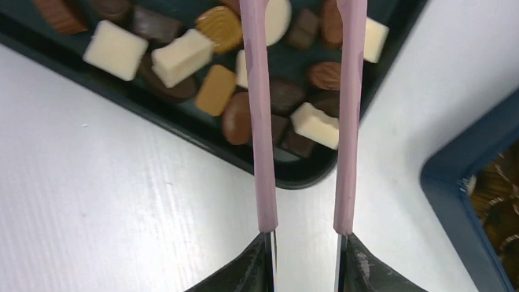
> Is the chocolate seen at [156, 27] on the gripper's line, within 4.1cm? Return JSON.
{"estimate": false}
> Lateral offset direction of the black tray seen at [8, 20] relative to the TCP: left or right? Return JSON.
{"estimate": "left"}
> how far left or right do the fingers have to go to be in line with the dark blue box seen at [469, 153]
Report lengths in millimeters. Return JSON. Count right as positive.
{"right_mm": 129}
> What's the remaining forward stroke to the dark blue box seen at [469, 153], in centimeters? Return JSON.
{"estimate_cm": 11.3}
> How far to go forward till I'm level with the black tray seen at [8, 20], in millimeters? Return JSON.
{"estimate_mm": 126}
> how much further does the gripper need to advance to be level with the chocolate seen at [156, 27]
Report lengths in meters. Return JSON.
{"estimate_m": 0.125}
